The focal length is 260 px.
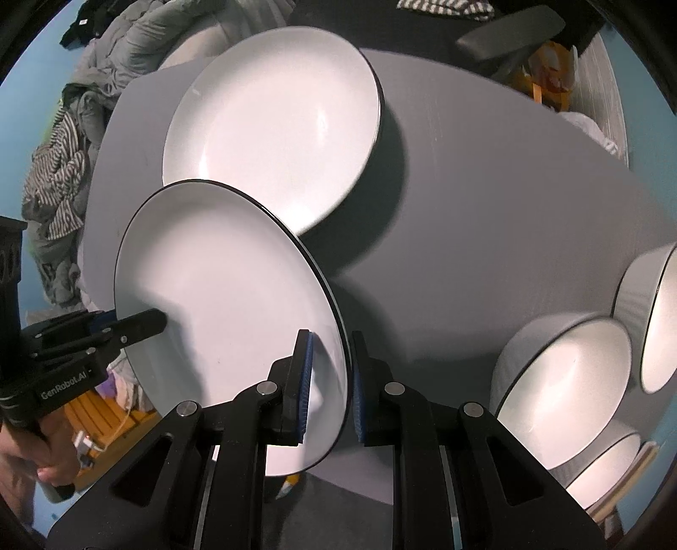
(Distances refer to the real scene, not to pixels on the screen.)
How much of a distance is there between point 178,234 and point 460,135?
18.0 cm

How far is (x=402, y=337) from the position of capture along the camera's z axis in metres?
0.160

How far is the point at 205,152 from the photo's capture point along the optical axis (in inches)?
6.99

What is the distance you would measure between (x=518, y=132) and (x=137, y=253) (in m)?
0.256

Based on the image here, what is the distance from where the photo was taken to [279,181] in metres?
0.167

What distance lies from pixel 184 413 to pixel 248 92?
207 mm

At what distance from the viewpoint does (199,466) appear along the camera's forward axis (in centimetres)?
5.1

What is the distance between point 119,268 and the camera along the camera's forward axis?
5.10 inches

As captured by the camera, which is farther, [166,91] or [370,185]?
[166,91]

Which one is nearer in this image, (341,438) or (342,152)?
(342,152)

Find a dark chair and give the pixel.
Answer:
[507,33]

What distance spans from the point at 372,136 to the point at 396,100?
2.23 inches

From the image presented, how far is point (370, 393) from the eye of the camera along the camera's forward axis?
0.074 m

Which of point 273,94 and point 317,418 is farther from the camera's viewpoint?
point 273,94

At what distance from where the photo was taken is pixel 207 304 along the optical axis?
0.460 ft

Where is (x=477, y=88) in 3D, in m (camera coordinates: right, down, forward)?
(0.102, -0.128, 0.122)

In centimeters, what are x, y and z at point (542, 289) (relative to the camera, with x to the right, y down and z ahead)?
(13.9, 0.9, 12.7)

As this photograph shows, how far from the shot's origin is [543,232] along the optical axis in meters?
0.123
